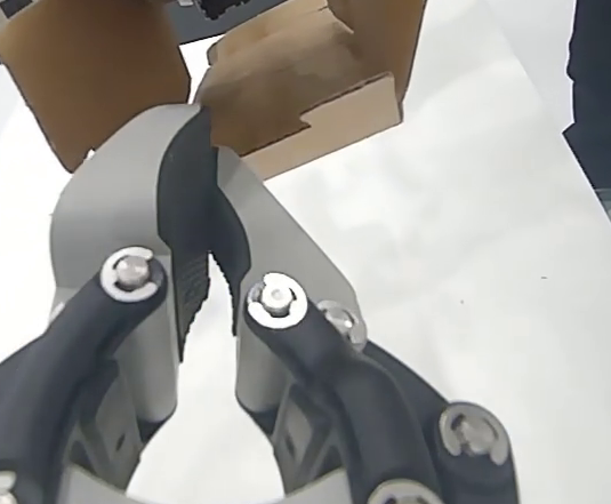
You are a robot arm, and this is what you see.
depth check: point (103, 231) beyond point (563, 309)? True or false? false
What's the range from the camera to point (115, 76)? 15.4 cm
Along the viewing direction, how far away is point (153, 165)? 10.2 cm
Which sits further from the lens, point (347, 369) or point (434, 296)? point (434, 296)
